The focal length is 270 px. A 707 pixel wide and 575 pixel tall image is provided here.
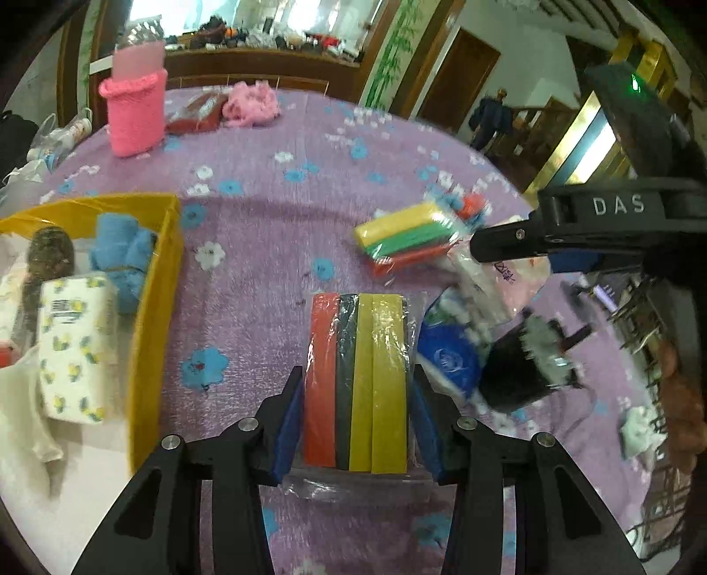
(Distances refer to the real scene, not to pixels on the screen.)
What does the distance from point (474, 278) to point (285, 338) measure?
11.8 cm

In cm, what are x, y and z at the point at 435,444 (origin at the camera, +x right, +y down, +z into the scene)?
(2.4, 4.4, 7.2)

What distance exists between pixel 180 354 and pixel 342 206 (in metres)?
0.188

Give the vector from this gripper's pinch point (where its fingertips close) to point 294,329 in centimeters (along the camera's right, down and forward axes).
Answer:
(-3.6, -1.7, 3.1)

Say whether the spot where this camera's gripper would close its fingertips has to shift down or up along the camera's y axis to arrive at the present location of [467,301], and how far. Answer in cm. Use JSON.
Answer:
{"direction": "up", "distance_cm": 3.4}

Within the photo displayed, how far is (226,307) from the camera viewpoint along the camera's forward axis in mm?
155

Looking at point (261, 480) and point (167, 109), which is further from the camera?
point (167, 109)

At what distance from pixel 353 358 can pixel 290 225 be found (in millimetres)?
139

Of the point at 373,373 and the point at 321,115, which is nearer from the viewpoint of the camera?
the point at 373,373

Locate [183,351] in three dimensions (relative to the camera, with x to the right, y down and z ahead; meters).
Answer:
(-0.097, 0.029, 0.129)

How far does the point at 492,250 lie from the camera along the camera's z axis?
0.403 ft

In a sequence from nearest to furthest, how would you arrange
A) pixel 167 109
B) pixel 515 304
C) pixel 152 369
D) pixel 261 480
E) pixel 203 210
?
pixel 261 480 → pixel 152 369 → pixel 515 304 → pixel 203 210 → pixel 167 109

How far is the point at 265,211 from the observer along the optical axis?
8.32 inches

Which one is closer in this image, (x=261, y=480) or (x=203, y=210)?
(x=261, y=480)

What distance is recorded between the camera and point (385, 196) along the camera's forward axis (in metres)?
0.283

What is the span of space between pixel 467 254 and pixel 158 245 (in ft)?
0.575

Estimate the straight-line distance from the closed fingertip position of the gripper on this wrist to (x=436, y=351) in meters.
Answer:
0.051

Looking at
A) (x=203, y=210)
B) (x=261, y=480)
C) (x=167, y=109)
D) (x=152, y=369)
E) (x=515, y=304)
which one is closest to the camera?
(x=261, y=480)

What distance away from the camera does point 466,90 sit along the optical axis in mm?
2776

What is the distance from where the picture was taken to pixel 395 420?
10.1 cm

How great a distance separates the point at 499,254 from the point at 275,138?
311 millimetres

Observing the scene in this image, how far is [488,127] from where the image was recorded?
2.179 metres

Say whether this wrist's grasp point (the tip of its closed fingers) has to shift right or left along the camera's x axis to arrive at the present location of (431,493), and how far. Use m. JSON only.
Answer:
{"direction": "right", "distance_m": 0.043}

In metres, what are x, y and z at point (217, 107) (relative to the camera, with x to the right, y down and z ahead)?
(-0.203, -0.286, 0.288)

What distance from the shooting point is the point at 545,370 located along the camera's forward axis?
0.417 feet

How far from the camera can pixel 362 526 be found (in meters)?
0.104

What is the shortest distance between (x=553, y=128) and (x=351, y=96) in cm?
269.5
